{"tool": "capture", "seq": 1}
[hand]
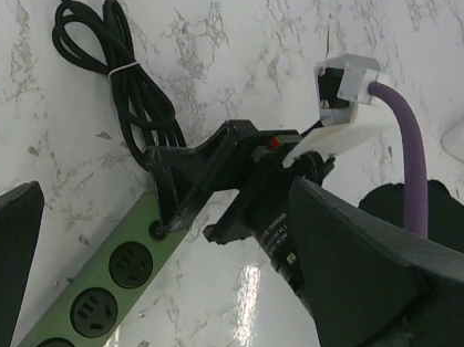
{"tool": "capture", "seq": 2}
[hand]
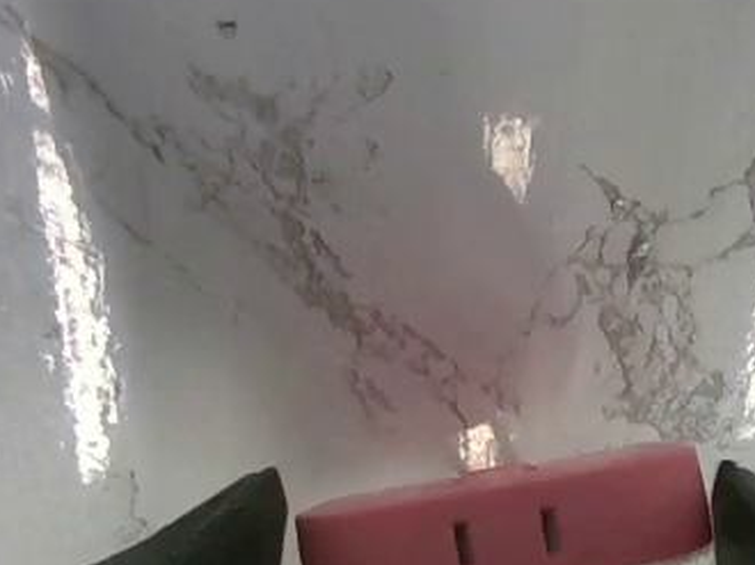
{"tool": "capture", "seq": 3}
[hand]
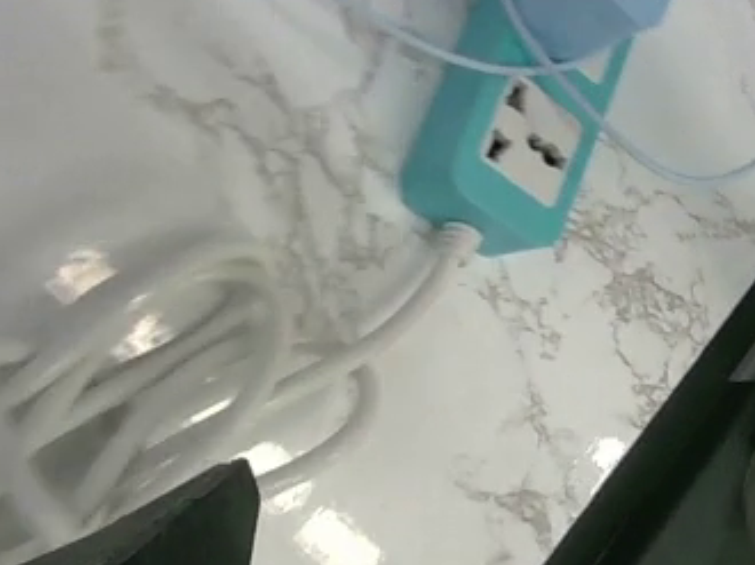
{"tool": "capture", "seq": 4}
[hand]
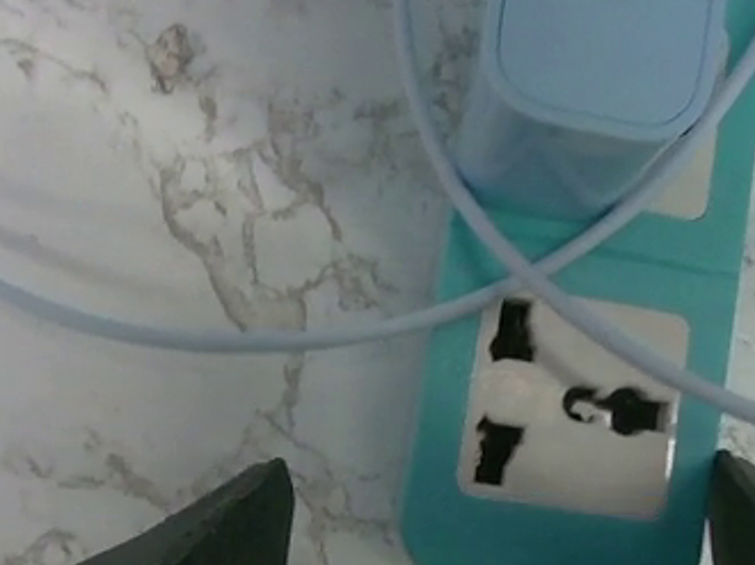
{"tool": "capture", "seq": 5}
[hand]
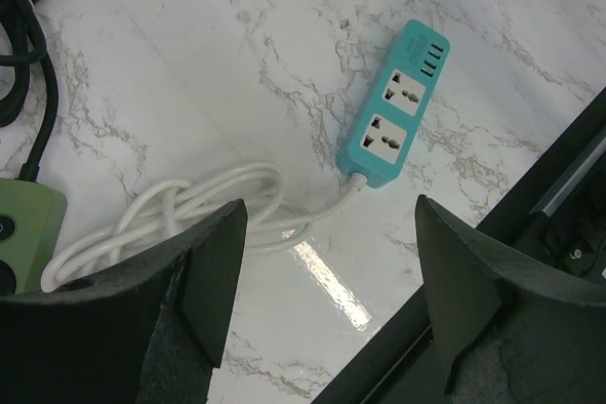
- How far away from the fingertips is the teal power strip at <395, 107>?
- 21.2 centimeters.
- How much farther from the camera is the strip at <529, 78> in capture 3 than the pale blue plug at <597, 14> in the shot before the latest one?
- 19.1 centimeters.
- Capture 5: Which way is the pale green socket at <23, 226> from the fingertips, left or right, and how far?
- Left by 18.9 centimeters.
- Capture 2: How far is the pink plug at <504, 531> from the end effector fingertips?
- 1.8 centimeters.
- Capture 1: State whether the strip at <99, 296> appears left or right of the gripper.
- Left.
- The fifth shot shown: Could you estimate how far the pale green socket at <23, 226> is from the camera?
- 24.4 centimeters.
